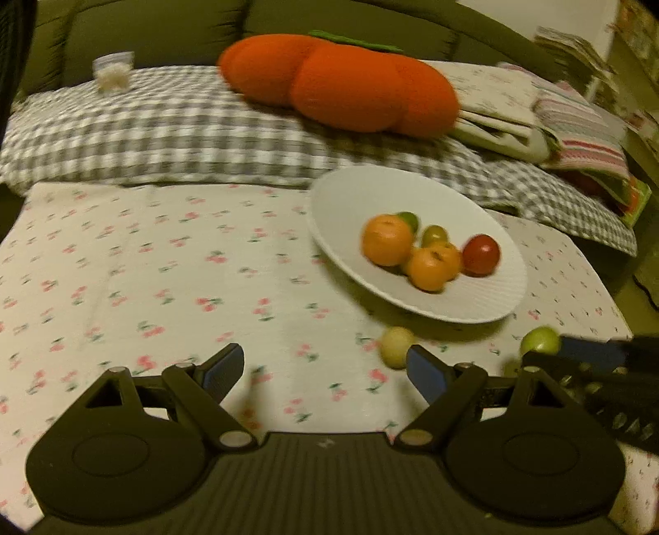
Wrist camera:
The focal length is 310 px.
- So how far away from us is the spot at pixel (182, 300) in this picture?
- Depth: 20.1 cm.
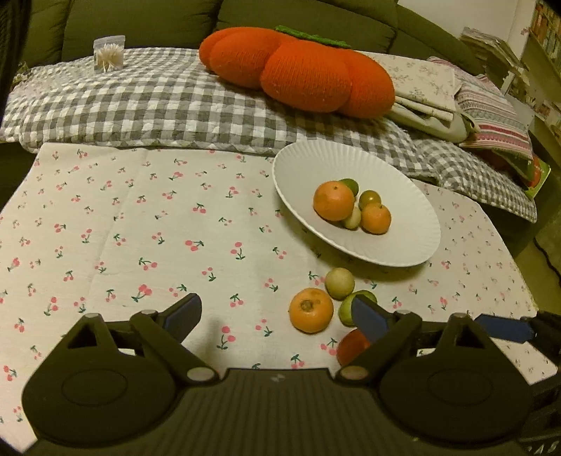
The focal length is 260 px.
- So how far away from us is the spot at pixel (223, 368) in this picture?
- Depth: 16.1 cm.
